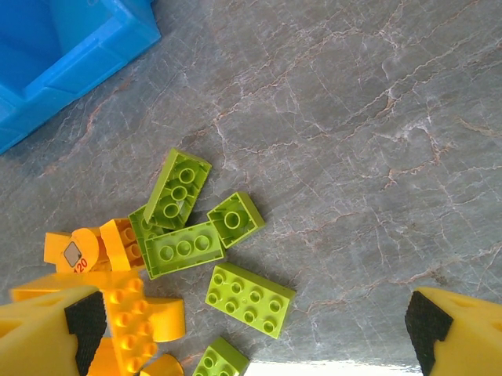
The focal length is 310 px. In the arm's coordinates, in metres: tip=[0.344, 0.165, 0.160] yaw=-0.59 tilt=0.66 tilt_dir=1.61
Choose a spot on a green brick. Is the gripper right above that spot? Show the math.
Green brick: at (249, 298)
Spot straight below the gripper: (337, 245)
Error right in the image ≈ -0.060 m
Error up in the image ≈ -0.039 m
Image right, in the arm's axes = (cos(yaw), sin(yaw)) = (cos(-0.59), sin(-0.59)) = (0.831, -0.556)
Image up, in the arm's axes = (-sin(yaw), cos(yaw)) = (0.556, 0.831)
Move = error right * image right + error up * image up = -0.060 * (0.831, -0.556) + (-0.039) * (0.556, 0.831) = (-0.072, 0.001) m
Target = tip + move = (0.344, 0.165) + (-0.072, 0.001) = (0.272, 0.166) m
Length of the move = sqrt((-0.072)^2 + 0.001^2) = 0.072 m
Lined up (within 0.02 m)? 0.072 >= 0.02, so no
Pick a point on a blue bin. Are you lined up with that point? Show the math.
Blue bin: at (61, 46)
Spot straight below the gripper: (337, 245)
Error right in the image ≈ -0.299 m
Error up in the image ≈ 0.208 m
Image right, in the arm's axes = (cos(yaw), sin(yaw)) = (cos(-0.59), sin(-0.59)) = (0.831, -0.556)
Image up, in the arm's axes = (-sin(yaw), cos(yaw)) = (0.556, 0.831)
Move = error right * image right + error up * image up = -0.299 * (0.831, -0.556) + 0.208 * (0.556, 0.831) = (-0.133, 0.339) m
Target = tip + move = (0.344, 0.165) + (-0.133, 0.339) = (0.211, 0.504) m
Length of the move = sqrt((-0.133)^2 + 0.339^2) = 0.364 m
Lined up (within 0.02 m)? 0.364 >= 0.02, so no
